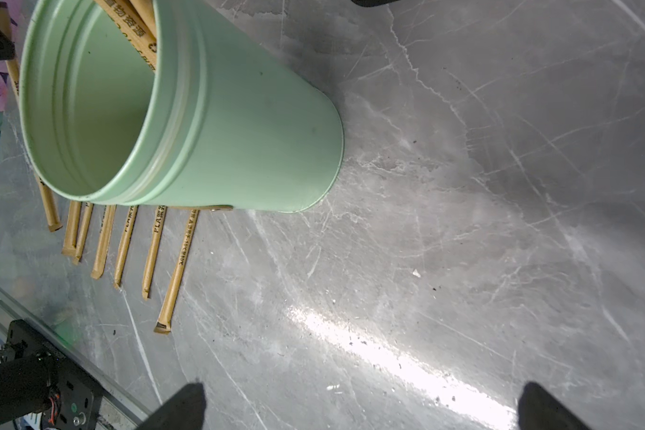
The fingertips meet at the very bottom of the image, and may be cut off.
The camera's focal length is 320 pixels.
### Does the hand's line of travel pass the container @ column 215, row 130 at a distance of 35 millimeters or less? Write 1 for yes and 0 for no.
0

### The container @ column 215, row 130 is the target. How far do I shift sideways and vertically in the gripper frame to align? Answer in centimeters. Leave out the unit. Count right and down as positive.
(-6.2, -5.7)

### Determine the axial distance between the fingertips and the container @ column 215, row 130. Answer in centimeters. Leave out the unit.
8.1

